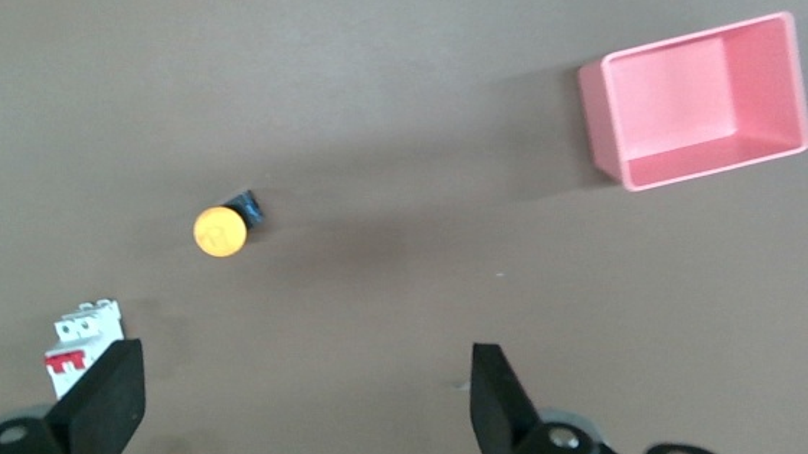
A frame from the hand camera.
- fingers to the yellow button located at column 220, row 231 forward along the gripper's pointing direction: 25.9 centimetres
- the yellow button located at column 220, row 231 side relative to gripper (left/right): Left
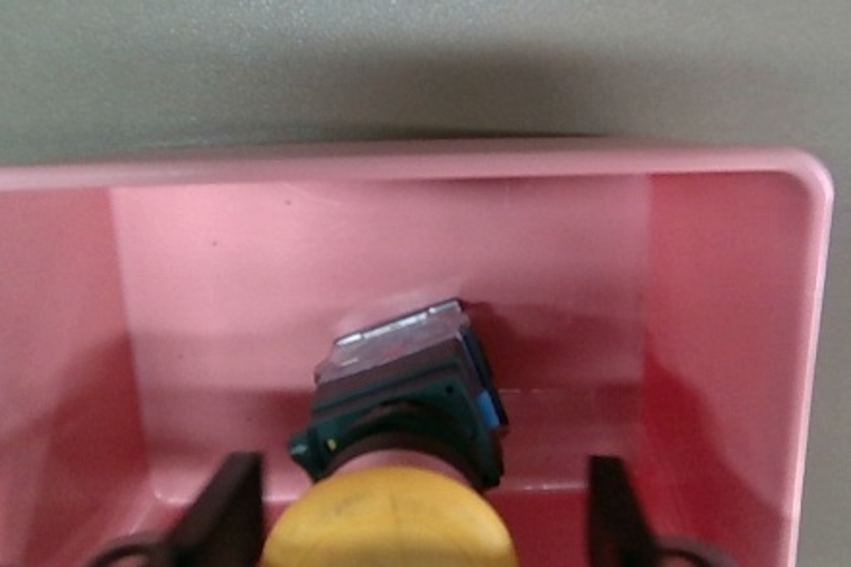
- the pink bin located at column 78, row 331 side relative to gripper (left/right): Left
